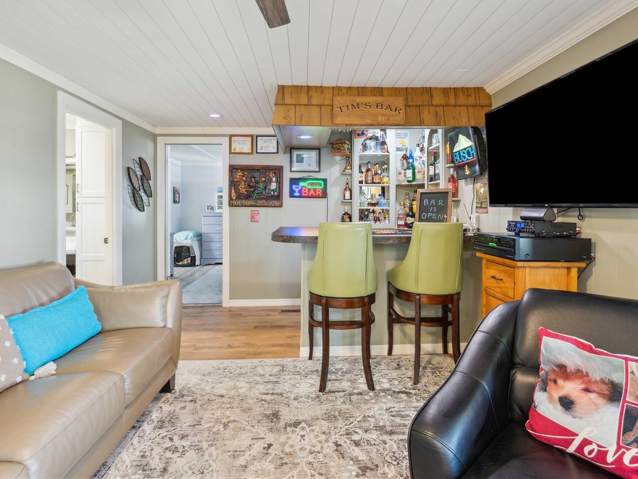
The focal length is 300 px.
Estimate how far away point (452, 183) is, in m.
3.256
